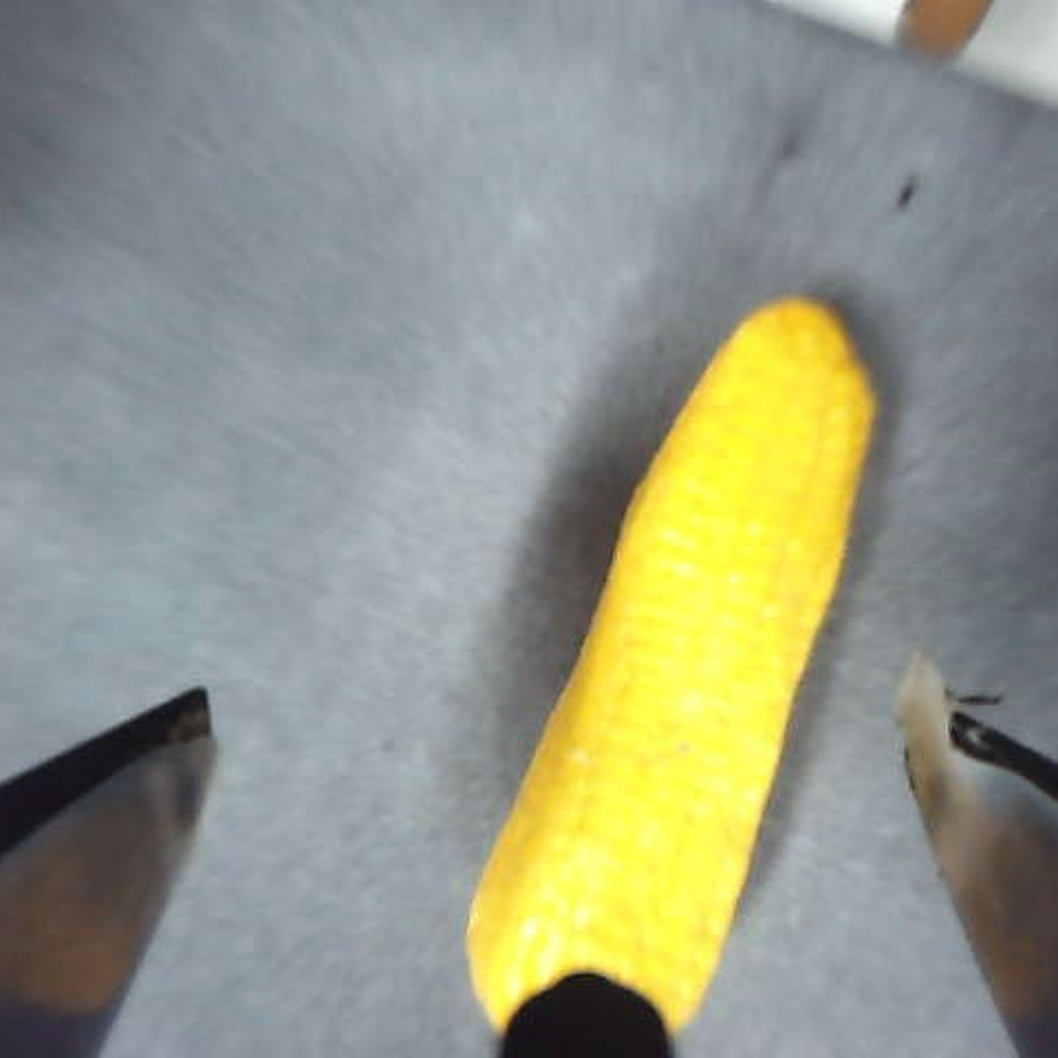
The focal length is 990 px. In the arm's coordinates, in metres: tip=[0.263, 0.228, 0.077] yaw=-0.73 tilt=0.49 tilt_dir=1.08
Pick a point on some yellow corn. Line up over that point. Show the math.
Yellow corn: at (620, 860)
Going straight down, the gripper lands at: (593, 699)
Offset right in the picture ≈ 0.006 m
Offset up in the picture ≈ -0.024 m
Picture right, in the arm's axes = (cos(yaw), sin(yaw)) = (cos(-0.73), sin(-0.73)) = (0.745, -0.667)
Picture up, in the arm's axes = (-sin(yaw), cos(yaw)) = (0.667, 0.745)
Move = offset right × picture right + offset up × picture up = 0.006 × (0.745, -0.667) + (-0.024) × (0.667, 0.745) = (-0.012, -0.022) m
Goal = tip + move = (0.263, 0.228) + (-0.012, -0.022) = (0.251, 0.206) m
Distance to move = √((-0.012)² + (-0.022)²) = 0.025 m
Already lined up (within 0.02 m)? 0.025 ≥ 0.02, so no
